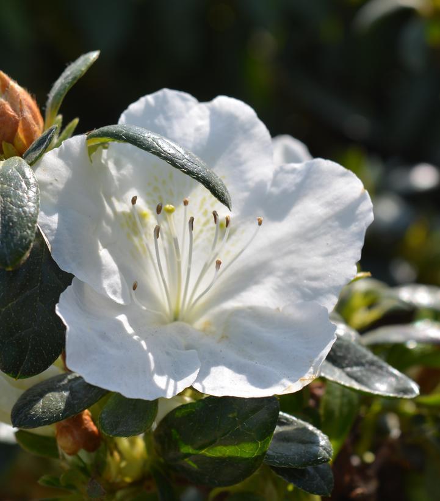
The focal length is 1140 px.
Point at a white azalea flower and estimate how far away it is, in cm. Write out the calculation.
Location: (199, 255)
Edge pixels: (47, 236), (355, 273)
Span in pixels = sqrt((355 - 47)**2 + (273 - 236)**2) = 310 px
Physical span ~ 6.1 cm
Distance from the camera = focal length * physical span / span in pixels = 1140 * 6.1 / 310 = 22.4 cm
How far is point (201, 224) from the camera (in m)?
0.238
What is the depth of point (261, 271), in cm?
22.9
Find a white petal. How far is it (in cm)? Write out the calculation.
Location: (301, 240)
Edge pixels: (227, 308), (354, 175)
Span in pixels = sqrt((354 - 227)**2 + (308 - 175)**2) = 184 px
Physical span ~ 3.7 cm
Distance from the camera = focal length * physical span / span in pixels = 1140 * 3.7 / 184 = 22.9 cm
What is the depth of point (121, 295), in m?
0.216
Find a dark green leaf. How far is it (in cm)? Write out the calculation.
Location: (164, 154)
Edge pixels: (97, 129), (230, 197)
Span in pixels = sqrt((230 - 97)**2 + (197 - 129)**2) = 149 px
Physical span ~ 2.7 cm
Distance from the camera = focal length * physical span / span in pixels = 1140 * 2.7 / 149 = 20.7 cm
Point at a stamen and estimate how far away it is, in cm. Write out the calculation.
Location: (189, 261)
Edge pixels: (184, 310), (191, 216)
Span in pixels = sqrt((191 - 184)**2 + (310 - 216)**2) = 94 px
Physical span ~ 1.9 cm
Distance from the camera = focal length * physical span / span in pixels = 1140 * 1.9 / 94 = 23.0 cm
